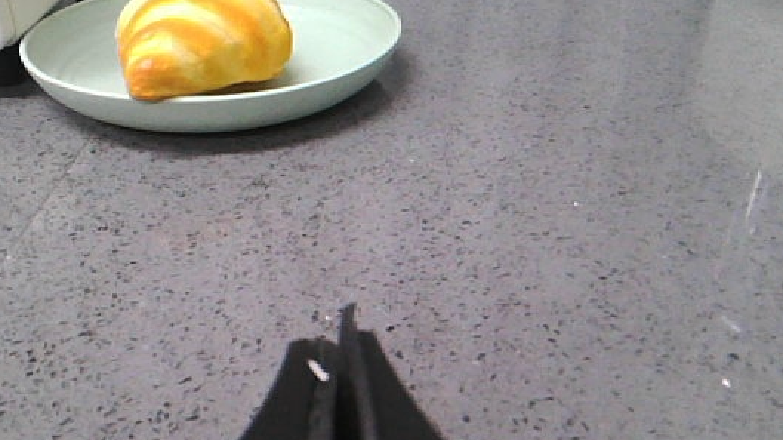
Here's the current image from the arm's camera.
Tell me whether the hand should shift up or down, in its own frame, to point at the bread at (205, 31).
up
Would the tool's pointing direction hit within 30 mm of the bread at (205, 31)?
no
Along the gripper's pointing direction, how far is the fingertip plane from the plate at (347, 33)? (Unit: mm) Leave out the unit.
328
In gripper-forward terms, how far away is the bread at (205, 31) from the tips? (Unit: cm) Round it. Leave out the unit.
22
